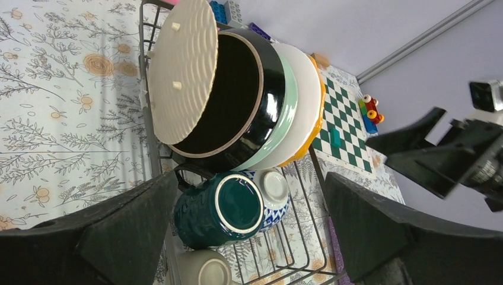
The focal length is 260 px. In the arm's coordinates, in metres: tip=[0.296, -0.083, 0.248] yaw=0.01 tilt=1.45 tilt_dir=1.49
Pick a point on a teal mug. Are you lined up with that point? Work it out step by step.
Teal mug: pixel (219, 207)
Where the gripper would land if it went straight down: (136, 241)
Gap right in the image ≈ 0.052 m
Gap up in the image ≈ 0.024 m
Image right, in the arm's axes = (cos(yaw), sin(yaw)) = (cos(0.01), sin(0.01)) = (1.000, 0.010)
Image up, in the arm's axes = (-sin(yaw), cos(yaw)) = (-0.010, 1.000)
Move = gap right · image right + gap up · image up = 0.052 · (1.000, 0.010) + 0.024 · (-0.010, 1.000) = (0.052, 0.025) m
Target = tip + move = (0.296, -0.083) + (0.052, 0.025) = (0.348, -0.058) m
Distance to move = √(0.052² + 0.025²) = 0.058 m
Lined up (within 0.02 m)? 0.058 ≥ 0.02, so no
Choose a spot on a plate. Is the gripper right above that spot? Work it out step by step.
Plate: pixel (306, 117)
Where the gripper would land if it went straight down: (136, 241)
Gap right in the image ≈ 0.129 m
Gap up in the image ≈ 0.138 m
Image right, in the arm's axes = (cos(yaw), sin(yaw)) = (cos(0.01), sin(0.01)) = (1.000, 0.010)
Image up, in the arm's axes = (-sin(yaw), cos(yaw)) = (-0.010, 1.000)
Move = gap right · image right + gap up · image up = 0.129 · (1.000, 0.010) + 0.138 · (-0.010, 1.000) = (0.128, 0.139) m
Target = tip + move = (0.296, -0.083) + (0.128, 0.139) = (0.424, 0.056) m
Distance to move = √(0.128² + 0.139²) = 0.189 m
Lined up (within 0.02 m)? 0.189 ≥ 0.02, so no
